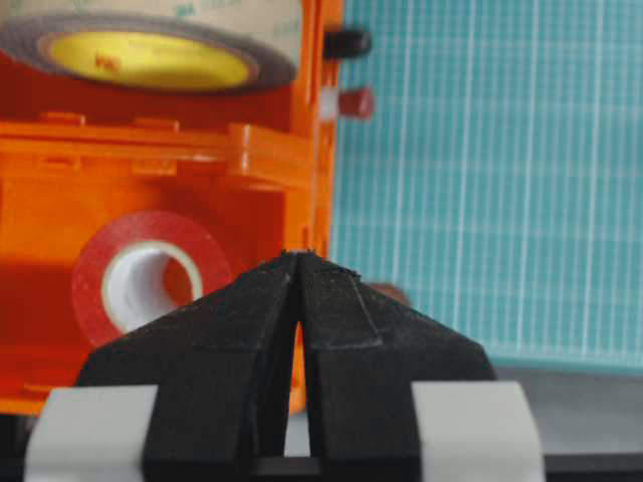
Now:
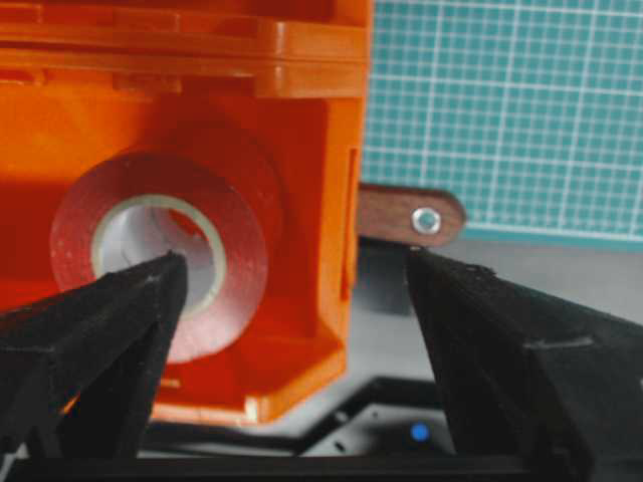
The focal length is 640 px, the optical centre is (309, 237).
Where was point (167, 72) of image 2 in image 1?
[167, 157]
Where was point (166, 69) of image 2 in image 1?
[166, 155]
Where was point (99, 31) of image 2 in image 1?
[123, 130]
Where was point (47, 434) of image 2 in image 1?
on the gripper
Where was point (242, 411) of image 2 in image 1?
hidden
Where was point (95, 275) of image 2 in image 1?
[102, 305]
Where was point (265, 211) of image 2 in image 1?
[236, 270]
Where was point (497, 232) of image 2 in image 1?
hidden
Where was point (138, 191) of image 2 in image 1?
[140, 240]
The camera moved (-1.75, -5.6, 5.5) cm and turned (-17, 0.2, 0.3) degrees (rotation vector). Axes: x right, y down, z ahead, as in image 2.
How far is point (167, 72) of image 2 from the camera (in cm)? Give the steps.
Same point in image 1: (167, 157)
Lens distortion: small
Corrected for the turn = (167, 157) rotated by (17, -0.2, -0.3) degrees = (151, -49)
Disparity in y = -49 - 72 = -121 px
Pixels from centre = -49 - 237 = -286 px
Depth = (focal length * move down - pixels from centre * move ahead) / disparity = (640 * (-5.6) - (-286) * 5.5) / (-121) = (-3584 - (-1573)) / (-121) = -2011 / (-121) = 16.6 cm
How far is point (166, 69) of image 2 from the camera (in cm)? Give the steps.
Same point in image 1: (166, 155)
Lens distortion: small
Corrected for the turn = (166, 155) rotated by (17, -0.2, -0.3) degrees = (150, -51)
Disparity in y = -51 - 69 = -120 px
Pixels from centre = -51 - 237 = -288 px
Depth = (focal length * move down - pixels from centre * move ahead) / disparity = (640 * (-5.6) - (-288) * 5.5) / (-120) = (-3584 - (-1584)) / (-120) = -2000 / (-120) = 16.7 cm
